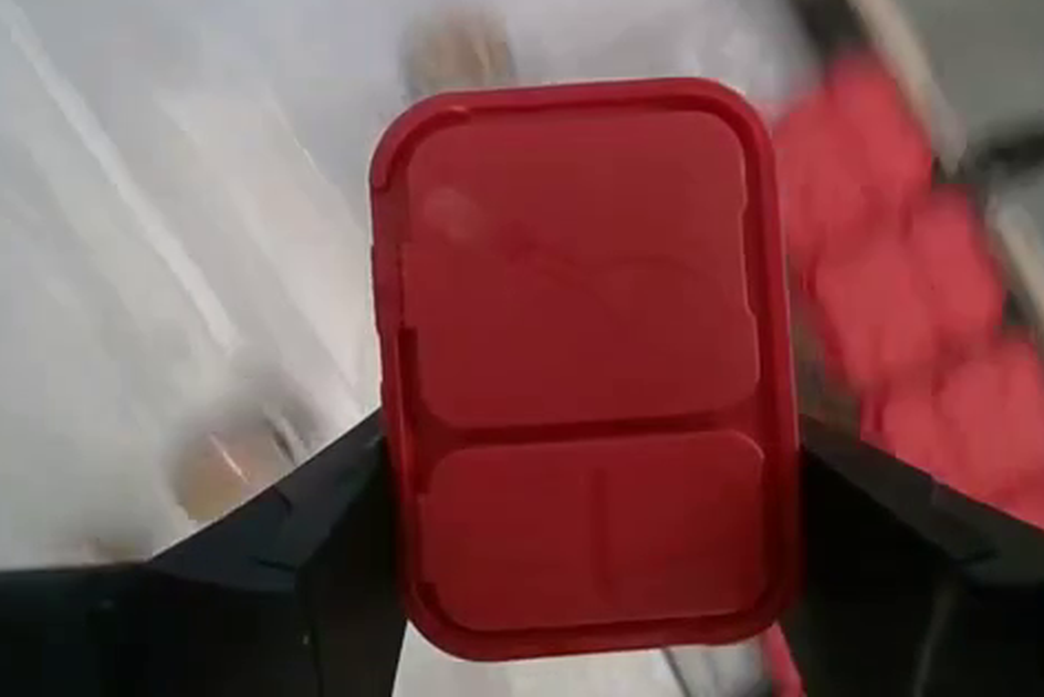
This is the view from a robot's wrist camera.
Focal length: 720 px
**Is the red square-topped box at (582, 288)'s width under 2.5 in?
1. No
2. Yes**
2

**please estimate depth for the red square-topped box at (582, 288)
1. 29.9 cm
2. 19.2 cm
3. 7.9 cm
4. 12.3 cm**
3

